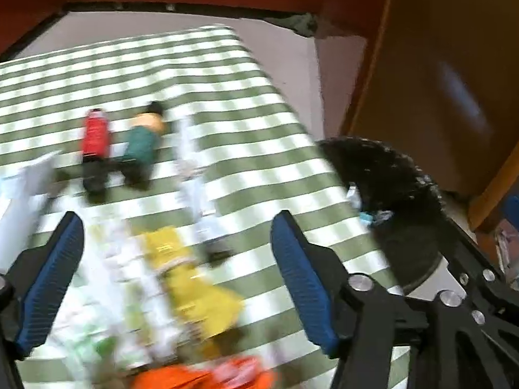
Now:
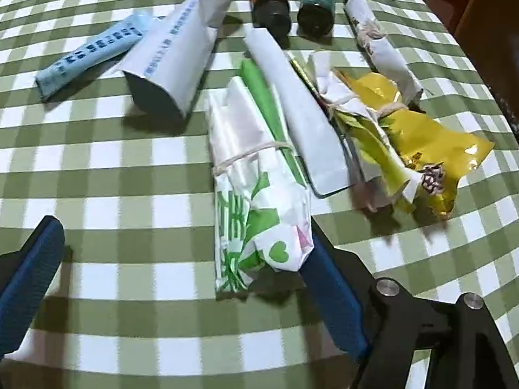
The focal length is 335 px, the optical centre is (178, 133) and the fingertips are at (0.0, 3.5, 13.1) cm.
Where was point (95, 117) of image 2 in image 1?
out of view
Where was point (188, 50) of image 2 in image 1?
[9, 228]
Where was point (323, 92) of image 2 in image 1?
[109, 256]
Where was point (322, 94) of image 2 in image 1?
[107, 259]
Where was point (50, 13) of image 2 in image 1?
out of view
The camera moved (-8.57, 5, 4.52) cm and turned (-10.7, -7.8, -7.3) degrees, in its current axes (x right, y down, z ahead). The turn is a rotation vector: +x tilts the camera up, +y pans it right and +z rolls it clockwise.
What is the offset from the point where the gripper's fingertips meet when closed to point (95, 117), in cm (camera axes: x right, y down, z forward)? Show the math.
Match in image 1: out of view, so can't triangulate
Estimated depth ≈ 16.3 cm
Right of the camera = (x - centre x) · depth / focal length = (95 - 178) · 16.3 / 335 = -4.0 cm
Down from the camera = (y - centre y) · depth / focal length = (117 - 133) · 16.3 / 335 = -0.8 cm
Offset = (right, down, depth) - fingertips = (-4.0, -0.8, 16.3) - (0.0, 3.5, 13.1) = (-4.0, -4.3, 3.2) cm
Is that point where the fingertips would close? no
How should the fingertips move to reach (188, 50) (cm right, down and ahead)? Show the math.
Match in image 1: (9, 228)
Lens distortion: too large to triangulate
Estimated depth ≈ 15.4 cm
Right of the camera = (x - centre x) · depth / focal length = (188 - 178) · 15.4 / 335 = 0.5 cm
Down from the camera = (y - centre y) · depth / focal length = (50 - 133) · 15.4 / 335 = -3.8 cm
Offset = (right, down, depth) - fingertips = (0.5, -3.8, 15.4) - (0.0, 3.5, 13.1) = (0.5, -7.3, 2.3) cm
Is that point where the fingertips would close? no
